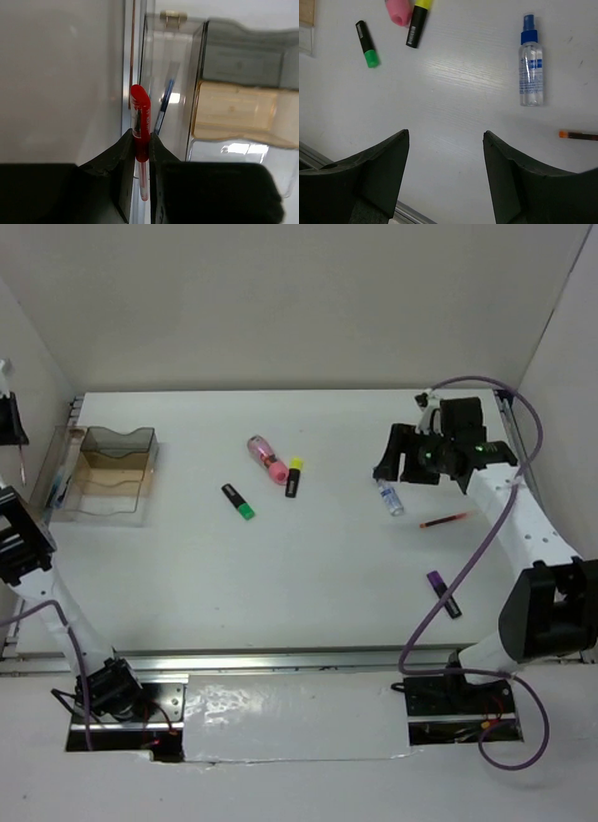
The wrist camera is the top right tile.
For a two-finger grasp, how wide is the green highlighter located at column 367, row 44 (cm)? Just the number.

2.6

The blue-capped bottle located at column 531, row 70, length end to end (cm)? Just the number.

12.8

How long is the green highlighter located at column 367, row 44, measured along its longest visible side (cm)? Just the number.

10.7

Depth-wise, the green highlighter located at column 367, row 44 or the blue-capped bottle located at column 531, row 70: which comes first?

blue-capped bottle

